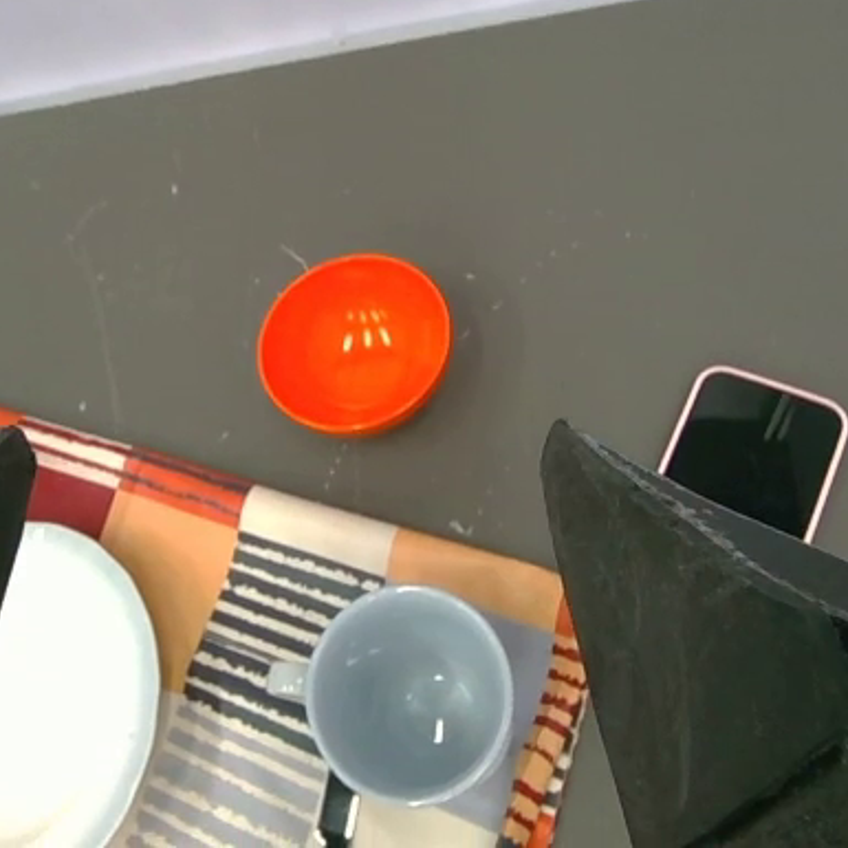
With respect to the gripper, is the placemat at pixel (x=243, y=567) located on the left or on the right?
left
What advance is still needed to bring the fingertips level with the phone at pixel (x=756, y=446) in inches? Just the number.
6.1
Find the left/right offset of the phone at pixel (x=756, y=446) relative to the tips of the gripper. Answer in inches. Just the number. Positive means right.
+9.3
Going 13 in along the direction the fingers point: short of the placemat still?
No
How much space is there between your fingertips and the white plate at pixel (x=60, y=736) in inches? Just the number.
16.0
